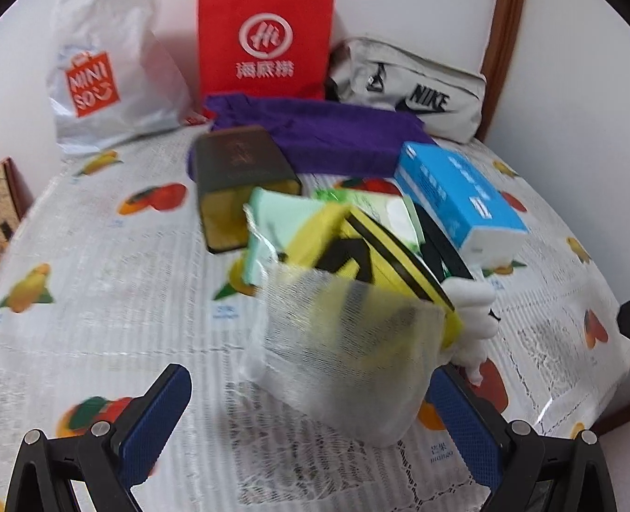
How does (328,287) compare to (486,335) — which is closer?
(328,287)

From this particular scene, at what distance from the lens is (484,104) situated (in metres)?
0.644

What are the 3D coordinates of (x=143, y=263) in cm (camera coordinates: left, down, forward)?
(14.8, 0.3, 21.6)

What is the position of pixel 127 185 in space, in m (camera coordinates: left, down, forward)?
(0.234, -0.096, 0.297)

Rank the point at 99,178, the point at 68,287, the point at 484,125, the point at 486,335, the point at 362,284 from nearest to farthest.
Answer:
1. the point at 362,284
2. the point at 486,335
3. the point at 68,287
4. the point at 99,178
5. the point at 484,125

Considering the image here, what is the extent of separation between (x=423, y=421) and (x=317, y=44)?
548 millimetres

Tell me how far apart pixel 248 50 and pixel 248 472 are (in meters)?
0.544

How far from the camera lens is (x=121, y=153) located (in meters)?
0.358

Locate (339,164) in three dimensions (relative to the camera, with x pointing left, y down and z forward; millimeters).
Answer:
(-30, -111, 332)

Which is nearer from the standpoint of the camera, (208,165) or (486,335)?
(486,335)

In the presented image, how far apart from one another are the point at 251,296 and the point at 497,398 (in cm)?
20.4

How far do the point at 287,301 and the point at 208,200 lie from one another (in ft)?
0.334

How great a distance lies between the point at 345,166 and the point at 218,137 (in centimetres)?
15.3

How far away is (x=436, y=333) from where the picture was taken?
134mm

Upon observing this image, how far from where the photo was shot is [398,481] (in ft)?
0.403

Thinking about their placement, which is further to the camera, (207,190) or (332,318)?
(207,190)

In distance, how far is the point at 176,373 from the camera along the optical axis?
9.2 centimetres

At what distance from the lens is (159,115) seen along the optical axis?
374 mm

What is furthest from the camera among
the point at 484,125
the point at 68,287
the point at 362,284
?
the point at 484,125

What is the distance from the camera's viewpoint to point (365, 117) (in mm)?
474

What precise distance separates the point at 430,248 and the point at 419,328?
0.382ft

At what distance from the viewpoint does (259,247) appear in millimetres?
194

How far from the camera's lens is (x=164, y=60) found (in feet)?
1.081
